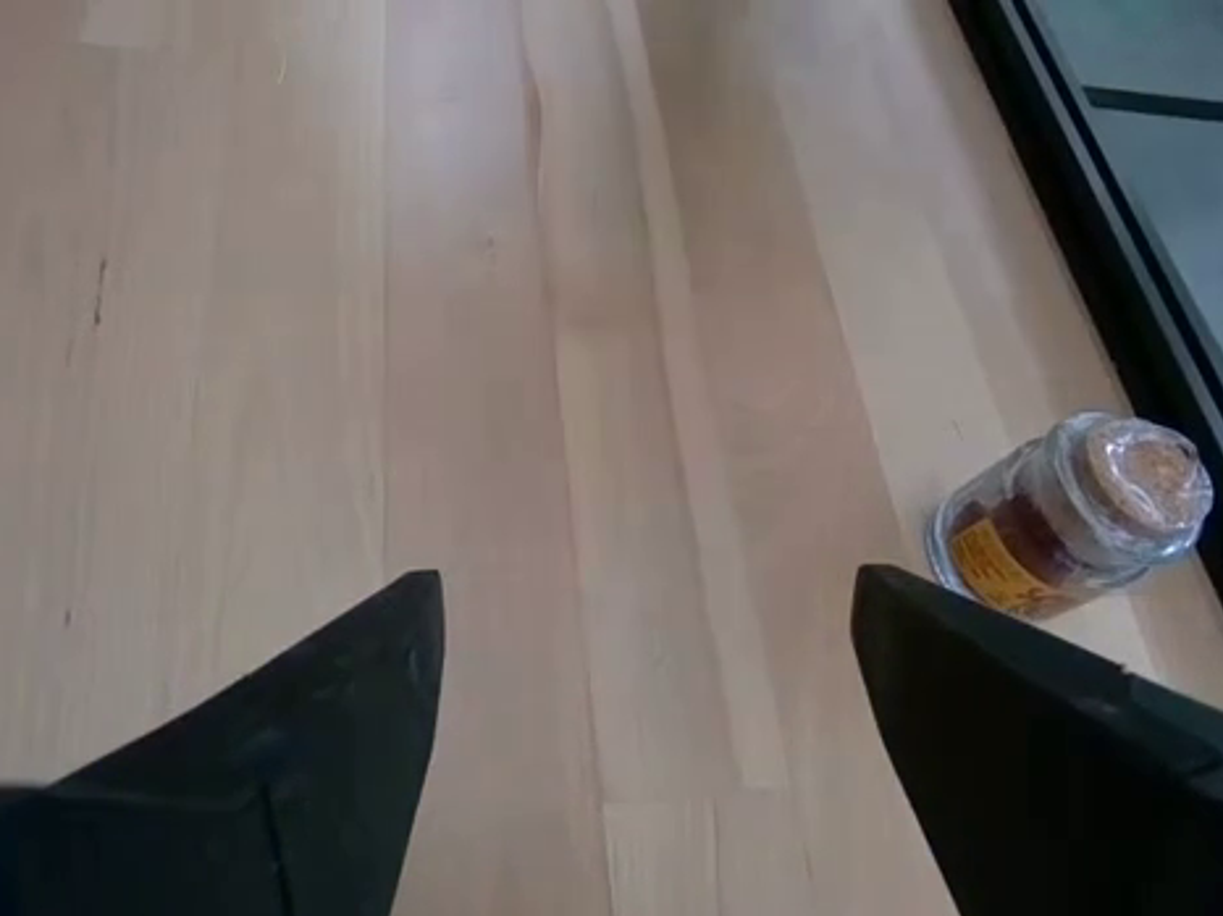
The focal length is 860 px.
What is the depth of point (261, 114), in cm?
26.8
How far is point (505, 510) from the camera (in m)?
0.22
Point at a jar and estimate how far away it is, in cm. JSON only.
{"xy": [1079, 513], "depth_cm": 19.7}
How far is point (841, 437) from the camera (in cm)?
25.2
